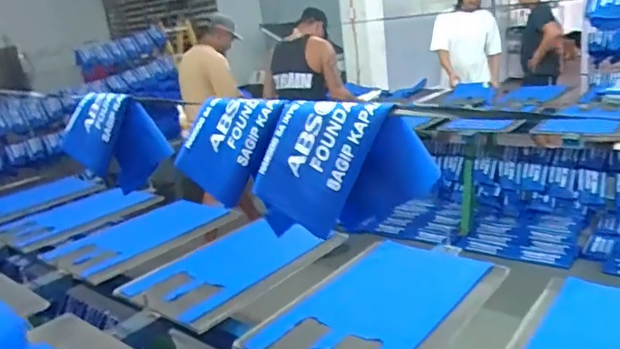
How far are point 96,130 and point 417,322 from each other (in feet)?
2.605

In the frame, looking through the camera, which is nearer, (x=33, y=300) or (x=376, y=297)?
(x=376, y=297)

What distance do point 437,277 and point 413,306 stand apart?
0.125m

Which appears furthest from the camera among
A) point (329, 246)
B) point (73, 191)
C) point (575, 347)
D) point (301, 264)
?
point (73, 191)

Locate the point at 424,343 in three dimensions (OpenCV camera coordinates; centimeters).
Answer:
(23.2, 34.3, 105.3)

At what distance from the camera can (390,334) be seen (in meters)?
1.125

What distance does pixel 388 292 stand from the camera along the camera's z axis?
50.76 inches

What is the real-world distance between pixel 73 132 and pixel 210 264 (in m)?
0.624

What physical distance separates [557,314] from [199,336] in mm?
809

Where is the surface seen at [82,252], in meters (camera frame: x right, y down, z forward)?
(-0.800, 0.274, 1.825)

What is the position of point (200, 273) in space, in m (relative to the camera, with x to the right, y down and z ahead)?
(-0.317, 0.285, 1.497)

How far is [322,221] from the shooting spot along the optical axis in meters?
0.684

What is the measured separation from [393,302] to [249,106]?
694 mm

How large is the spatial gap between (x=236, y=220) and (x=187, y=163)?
1.001 meters

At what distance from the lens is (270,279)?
1.377m

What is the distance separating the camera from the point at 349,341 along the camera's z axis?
1.105 m

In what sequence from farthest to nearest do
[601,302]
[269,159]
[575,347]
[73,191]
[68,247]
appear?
[73,191]
[68,247]
[601,302]
[575,347]
[269,159]

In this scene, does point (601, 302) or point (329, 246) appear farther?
point (329, 246)

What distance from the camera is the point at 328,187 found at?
675 mm

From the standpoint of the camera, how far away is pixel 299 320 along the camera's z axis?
1.224 metres

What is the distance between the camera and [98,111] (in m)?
1.030

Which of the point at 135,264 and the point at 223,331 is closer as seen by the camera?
the point at 223,331

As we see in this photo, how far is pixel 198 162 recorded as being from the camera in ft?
2.690
